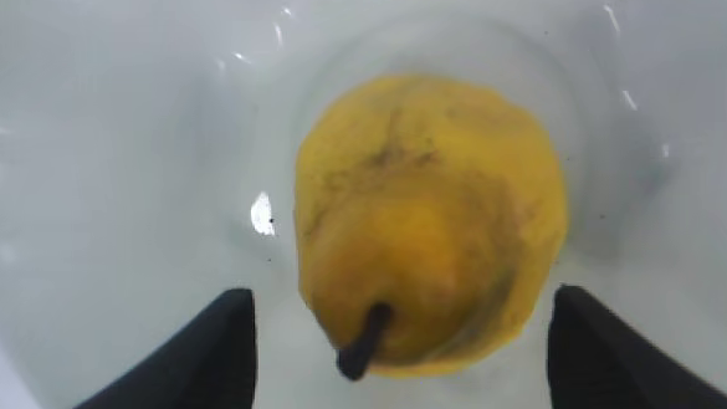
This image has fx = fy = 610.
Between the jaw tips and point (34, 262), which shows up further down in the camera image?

the jaw tips

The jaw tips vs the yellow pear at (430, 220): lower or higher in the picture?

lower

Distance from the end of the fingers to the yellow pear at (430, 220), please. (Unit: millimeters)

about 28 millimeters

